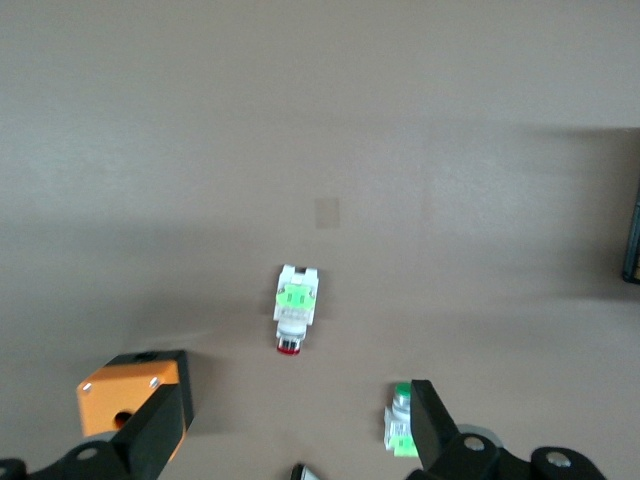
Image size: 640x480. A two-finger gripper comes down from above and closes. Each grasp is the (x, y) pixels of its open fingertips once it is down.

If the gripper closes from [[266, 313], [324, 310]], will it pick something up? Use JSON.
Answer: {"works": true}

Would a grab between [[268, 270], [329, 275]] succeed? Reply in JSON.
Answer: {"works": true}

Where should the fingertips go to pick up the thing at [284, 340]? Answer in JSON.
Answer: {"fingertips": [[266, 304], [323, 311]]}

